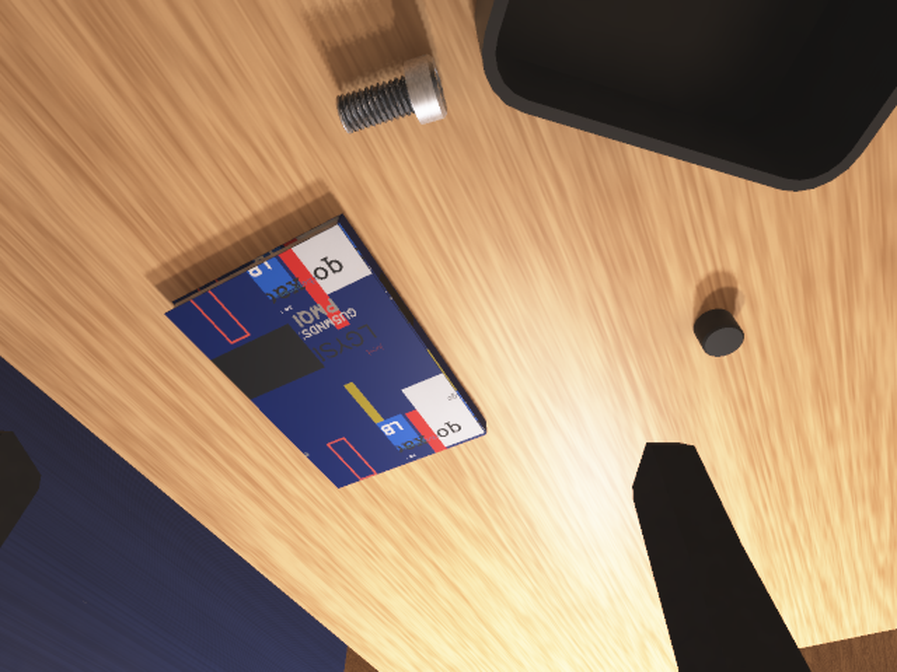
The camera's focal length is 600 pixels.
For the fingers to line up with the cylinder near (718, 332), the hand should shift 7.5 in to the right.
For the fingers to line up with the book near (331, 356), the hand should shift 2.5 in to the left.
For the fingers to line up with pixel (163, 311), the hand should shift 7.0 in to the left.
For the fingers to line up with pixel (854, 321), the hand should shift 11.5 in to the right.
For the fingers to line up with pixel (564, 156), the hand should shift 3.2 in to the right.
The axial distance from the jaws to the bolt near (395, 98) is 9.6 in.
